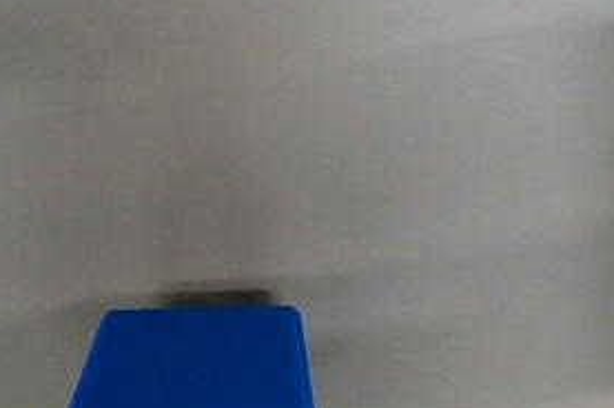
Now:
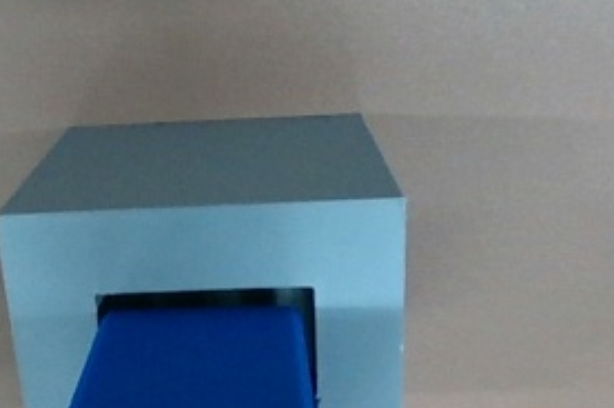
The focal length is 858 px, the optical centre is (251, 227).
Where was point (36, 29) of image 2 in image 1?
out of view
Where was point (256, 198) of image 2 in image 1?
out of view
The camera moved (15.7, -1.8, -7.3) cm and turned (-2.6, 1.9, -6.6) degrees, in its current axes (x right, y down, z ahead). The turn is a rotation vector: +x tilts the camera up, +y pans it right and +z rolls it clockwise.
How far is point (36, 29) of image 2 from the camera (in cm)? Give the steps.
Match in image 1: out of view, so can't triangulate
Depth by eye: about 25.4 cm
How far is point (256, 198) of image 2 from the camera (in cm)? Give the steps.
Match in image 1: out of view, so can't triangulate
Depth by eye: about 19.2 cm
